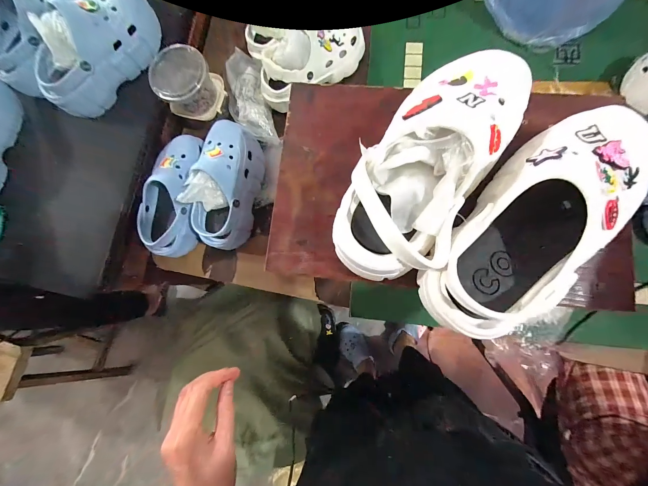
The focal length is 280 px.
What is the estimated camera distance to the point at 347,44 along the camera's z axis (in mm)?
595

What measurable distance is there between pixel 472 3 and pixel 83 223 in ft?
3.283

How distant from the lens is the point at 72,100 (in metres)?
0.516

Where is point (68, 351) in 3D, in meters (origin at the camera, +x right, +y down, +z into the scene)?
(-1.159, 0.491, 1.258)

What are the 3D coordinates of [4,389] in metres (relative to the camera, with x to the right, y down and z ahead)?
(-0.939, 0.429, 0.817)

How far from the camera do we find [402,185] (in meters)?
0.245

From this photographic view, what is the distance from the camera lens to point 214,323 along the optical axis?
94.6 cm

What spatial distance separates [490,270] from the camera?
0.828 feet

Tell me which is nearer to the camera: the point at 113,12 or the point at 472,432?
the point at 472,432

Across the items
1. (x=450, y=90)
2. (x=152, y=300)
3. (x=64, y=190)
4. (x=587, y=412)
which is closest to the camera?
(x=450, y=90)

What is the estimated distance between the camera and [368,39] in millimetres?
631

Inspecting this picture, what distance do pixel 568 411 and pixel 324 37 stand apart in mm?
1050

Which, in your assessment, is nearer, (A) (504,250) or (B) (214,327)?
(A) (504,250)

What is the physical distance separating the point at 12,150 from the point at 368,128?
71.9 cm

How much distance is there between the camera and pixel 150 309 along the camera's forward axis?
127.6 centimetres

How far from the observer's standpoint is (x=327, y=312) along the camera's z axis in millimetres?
1174

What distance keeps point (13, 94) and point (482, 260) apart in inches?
35.12

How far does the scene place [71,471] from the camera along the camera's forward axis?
1239 millimetres

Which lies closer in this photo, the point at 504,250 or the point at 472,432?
the point at 504,250

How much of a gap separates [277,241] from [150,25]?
552 mm

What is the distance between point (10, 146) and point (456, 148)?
0.815 metres

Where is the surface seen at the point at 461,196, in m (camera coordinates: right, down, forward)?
(0.116, -0.039, 0.235)

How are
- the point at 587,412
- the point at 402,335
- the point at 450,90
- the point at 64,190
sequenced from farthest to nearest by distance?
1. the point at 402,335
2. the point at 587,412
3. the point at 64,190
4. the point at 450,90
